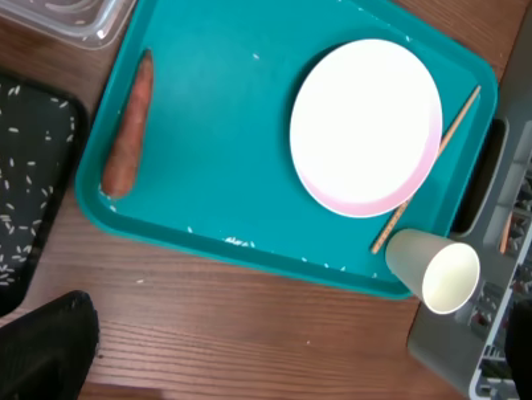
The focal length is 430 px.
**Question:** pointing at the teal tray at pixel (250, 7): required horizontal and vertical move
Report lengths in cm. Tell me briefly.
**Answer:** Just 4.9 cm to the left and 2.7 cm up.

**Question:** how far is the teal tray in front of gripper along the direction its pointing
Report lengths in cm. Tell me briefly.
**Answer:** 35.1 cm.

